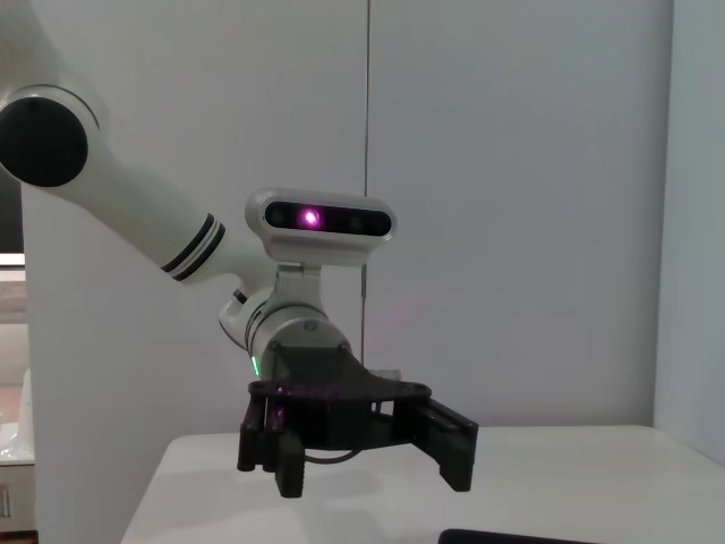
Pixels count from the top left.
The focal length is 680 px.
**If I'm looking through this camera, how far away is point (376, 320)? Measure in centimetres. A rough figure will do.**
83 centimetres

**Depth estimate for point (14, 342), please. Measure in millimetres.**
3641 millimetres

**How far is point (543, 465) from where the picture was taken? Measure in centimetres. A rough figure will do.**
75 centimetres

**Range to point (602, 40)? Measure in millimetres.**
820 millimetres

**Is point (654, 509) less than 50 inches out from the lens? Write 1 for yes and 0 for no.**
1

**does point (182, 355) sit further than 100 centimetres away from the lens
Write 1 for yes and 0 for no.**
0

